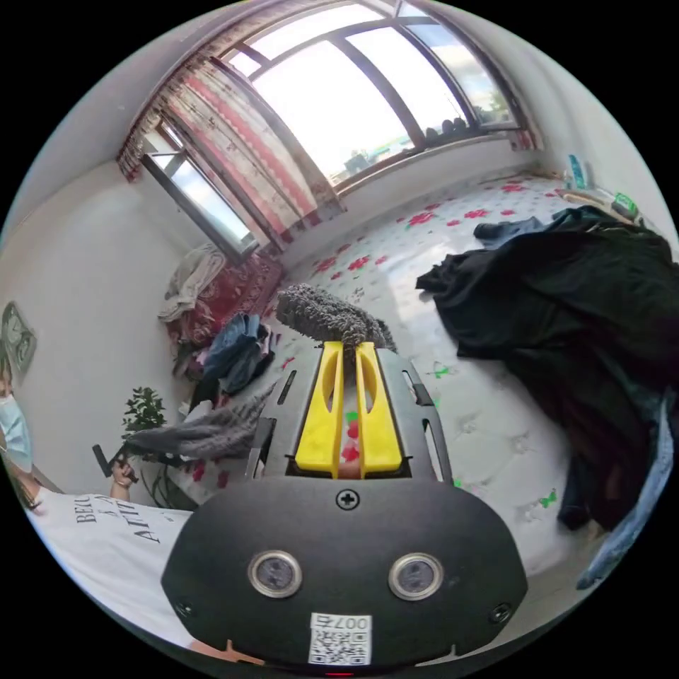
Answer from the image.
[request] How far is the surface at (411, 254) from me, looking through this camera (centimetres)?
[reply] around 103.2 centimetres
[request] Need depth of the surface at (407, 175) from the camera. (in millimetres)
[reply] around 1322 millimetres
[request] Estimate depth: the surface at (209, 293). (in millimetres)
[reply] around 1439 millimetres
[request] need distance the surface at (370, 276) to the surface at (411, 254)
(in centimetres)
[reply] around 27.1 centimetres
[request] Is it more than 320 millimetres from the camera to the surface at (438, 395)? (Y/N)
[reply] Y
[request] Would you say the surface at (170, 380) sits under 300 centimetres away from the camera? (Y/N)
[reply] Y
